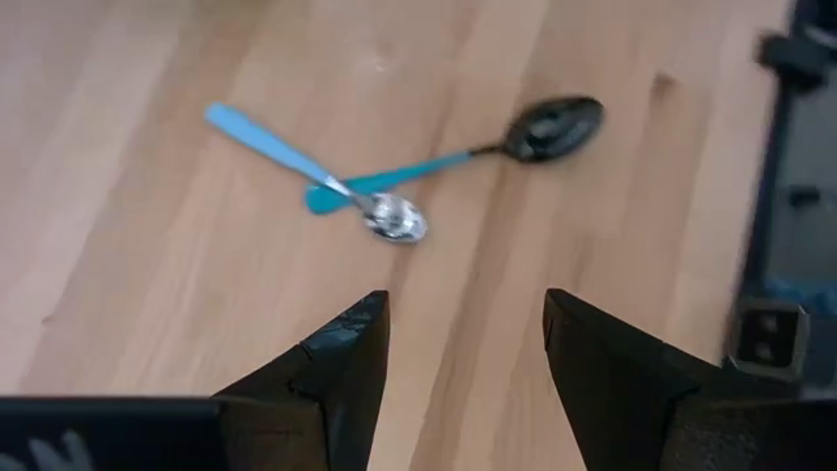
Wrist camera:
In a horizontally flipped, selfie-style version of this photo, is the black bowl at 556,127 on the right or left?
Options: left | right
left

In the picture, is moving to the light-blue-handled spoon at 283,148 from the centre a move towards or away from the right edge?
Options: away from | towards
away from

